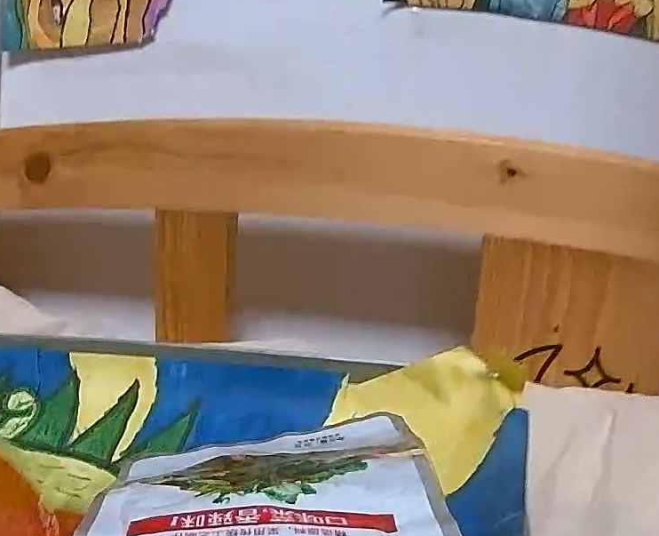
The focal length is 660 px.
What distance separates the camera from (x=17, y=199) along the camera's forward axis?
1.318 ft

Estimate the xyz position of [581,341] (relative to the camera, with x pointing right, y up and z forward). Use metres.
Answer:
(0.143, -0.037, 0.357)

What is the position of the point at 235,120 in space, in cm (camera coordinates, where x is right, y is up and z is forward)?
(-5.2, 8.6, 37.4)

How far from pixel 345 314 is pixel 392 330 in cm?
3.0

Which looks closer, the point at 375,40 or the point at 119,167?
the point at 119,167

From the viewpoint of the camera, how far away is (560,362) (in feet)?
1.184

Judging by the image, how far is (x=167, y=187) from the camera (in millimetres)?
383

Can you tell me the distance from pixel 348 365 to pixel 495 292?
0.320ft

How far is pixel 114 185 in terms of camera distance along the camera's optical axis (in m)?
0.389

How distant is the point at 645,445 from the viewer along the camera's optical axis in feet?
0.897

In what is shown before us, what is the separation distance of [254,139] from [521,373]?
7.56 inches

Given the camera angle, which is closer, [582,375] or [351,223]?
[582,375]

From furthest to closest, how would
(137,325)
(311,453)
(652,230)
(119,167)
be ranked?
(137,325) > (119,167) > (652,230) > (311,453)

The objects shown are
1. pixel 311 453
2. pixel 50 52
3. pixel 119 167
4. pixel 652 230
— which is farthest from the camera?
pixel 50 52

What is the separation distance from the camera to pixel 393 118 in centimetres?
42.7

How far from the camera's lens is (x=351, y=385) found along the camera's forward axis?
0.320 m

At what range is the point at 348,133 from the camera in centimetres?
36.1

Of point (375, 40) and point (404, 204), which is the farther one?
point (375, 40)

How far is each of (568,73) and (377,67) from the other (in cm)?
12.5

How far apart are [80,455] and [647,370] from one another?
31.5 cm

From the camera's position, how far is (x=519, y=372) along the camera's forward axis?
0.965 ft

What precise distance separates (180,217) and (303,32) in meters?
0.154

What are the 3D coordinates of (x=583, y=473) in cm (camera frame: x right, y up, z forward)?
(11.3, -8.5, 26.6)
